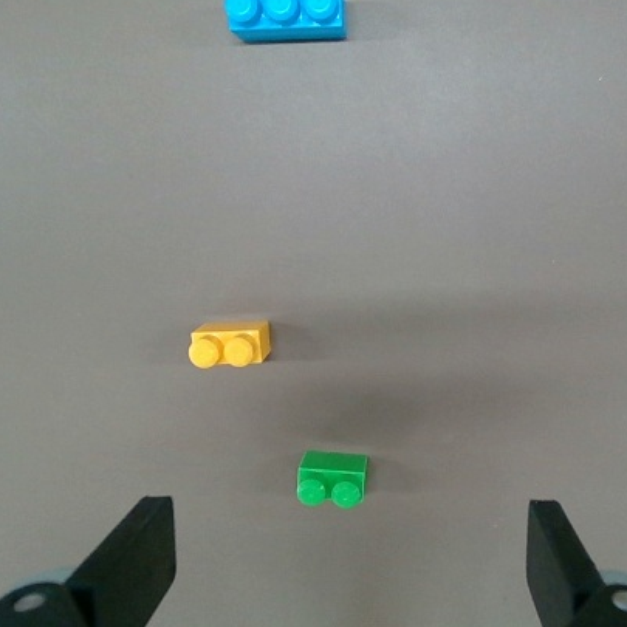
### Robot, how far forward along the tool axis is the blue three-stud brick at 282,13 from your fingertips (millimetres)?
343 mm

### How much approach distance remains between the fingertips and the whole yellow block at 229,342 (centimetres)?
35.8 cm

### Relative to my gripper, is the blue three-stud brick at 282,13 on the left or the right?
left

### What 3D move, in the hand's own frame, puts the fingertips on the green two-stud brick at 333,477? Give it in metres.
left by 0.045 m, down by 0.151 m, forward by 0.386 m

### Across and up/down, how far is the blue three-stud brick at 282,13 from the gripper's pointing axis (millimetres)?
left by 79 mm, up by 255 mm

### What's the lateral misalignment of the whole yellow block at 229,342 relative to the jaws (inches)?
left by 5.2 in

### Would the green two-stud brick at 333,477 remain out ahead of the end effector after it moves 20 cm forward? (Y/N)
Y

